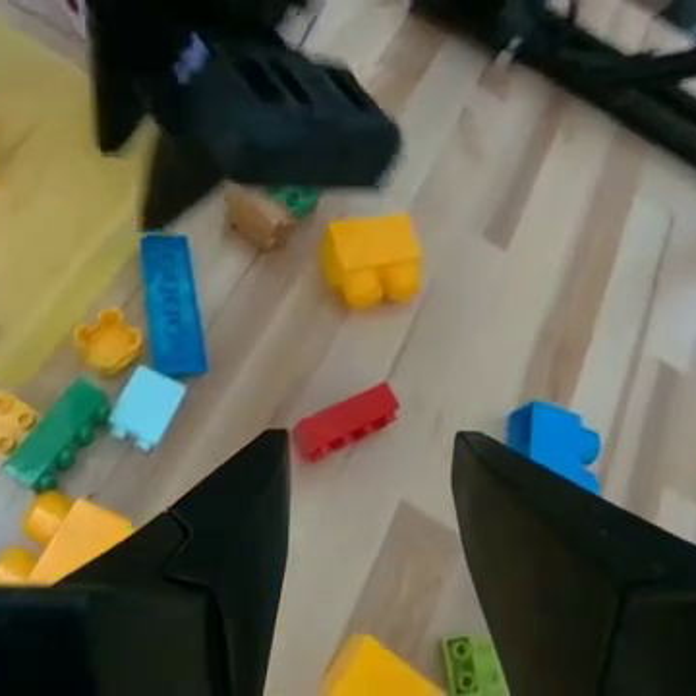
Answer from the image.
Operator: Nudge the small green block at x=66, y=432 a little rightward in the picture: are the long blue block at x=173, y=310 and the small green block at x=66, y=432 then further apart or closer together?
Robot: closer together
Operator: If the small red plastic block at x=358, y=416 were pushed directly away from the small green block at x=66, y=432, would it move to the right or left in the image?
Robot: right
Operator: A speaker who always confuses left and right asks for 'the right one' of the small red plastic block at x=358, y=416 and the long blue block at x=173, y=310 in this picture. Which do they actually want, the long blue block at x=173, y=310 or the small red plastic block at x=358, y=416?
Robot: the long blue block
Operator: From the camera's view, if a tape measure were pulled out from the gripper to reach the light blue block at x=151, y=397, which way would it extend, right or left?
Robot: left
